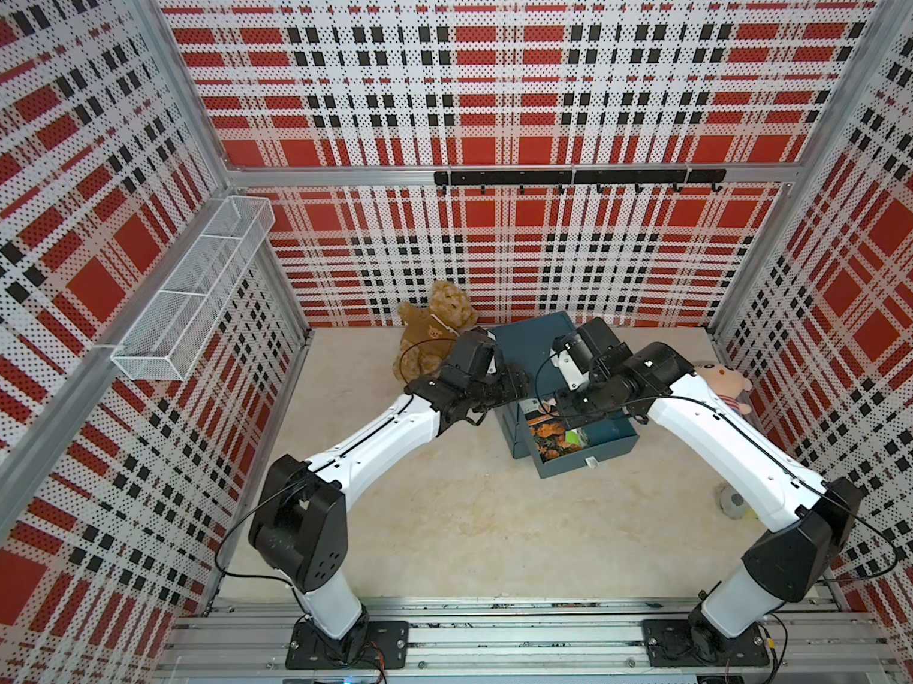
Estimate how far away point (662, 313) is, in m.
1.25
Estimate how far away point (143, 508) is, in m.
0.71
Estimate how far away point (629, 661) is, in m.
0.73
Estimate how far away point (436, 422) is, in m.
0.60
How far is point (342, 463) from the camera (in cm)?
49.1
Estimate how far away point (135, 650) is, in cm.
68.7
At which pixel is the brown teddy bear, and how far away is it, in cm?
(431, 331), 112.0 cm
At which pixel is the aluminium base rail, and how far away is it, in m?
(473, 632), 0.775 m
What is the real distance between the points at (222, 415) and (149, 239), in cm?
36.7
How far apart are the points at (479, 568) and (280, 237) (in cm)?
87.3
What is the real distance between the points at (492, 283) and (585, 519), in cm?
64.3
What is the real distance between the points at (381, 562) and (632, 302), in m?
0.91
